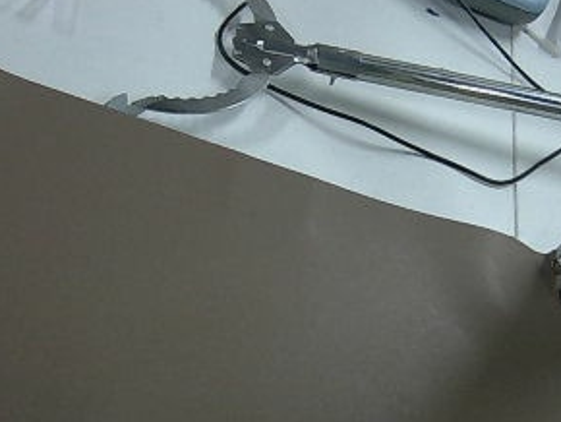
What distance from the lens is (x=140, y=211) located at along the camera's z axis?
0.386 metres

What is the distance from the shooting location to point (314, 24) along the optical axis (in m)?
0.677

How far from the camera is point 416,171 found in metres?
0.619

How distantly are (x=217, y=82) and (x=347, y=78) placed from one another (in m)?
0.089

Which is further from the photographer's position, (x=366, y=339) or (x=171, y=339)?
(x=366, y=339)

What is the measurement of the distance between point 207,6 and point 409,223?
0.286 m

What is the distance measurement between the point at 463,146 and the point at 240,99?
170 mm

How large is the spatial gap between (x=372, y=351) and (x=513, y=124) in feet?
1.179

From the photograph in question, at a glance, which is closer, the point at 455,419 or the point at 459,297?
the point at 455,419

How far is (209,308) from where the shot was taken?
1.204 ft

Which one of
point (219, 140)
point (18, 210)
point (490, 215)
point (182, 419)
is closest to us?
point (182, 419)

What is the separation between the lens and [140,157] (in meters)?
0.404

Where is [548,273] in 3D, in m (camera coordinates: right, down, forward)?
(0.132, 0.031, 0.438)

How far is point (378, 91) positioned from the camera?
0.655m

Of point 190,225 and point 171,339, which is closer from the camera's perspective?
point 171,339

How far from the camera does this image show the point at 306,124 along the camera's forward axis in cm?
60.9

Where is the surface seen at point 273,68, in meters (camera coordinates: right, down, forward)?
(-0.004, -0.093, 0.602)

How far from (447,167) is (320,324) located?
11.15 inches

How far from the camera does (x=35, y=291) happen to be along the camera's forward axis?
34.7cm

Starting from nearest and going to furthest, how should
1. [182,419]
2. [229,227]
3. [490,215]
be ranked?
[182,419]
[229,227]
[490,215]

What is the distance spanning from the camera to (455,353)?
0.393 metres

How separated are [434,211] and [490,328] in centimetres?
20.2

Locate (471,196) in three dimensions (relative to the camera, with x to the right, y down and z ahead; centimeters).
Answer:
(13.2, -1.0, 62.2)
